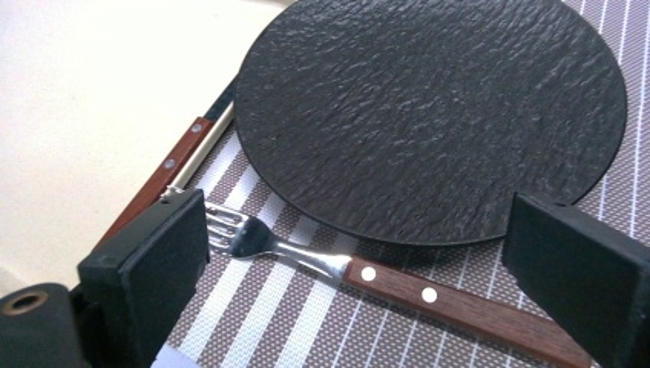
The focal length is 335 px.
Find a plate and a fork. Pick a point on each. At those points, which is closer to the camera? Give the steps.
Plate: at (433, 115), depth ≈ 18.9 cm
Fork: at (383, 280), depth ≈ 14.7 cm
Compare the depths: 14.7 < 18.9
Closer: fork
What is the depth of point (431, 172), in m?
0.169
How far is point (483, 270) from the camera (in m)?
0.157
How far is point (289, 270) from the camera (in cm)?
16.6
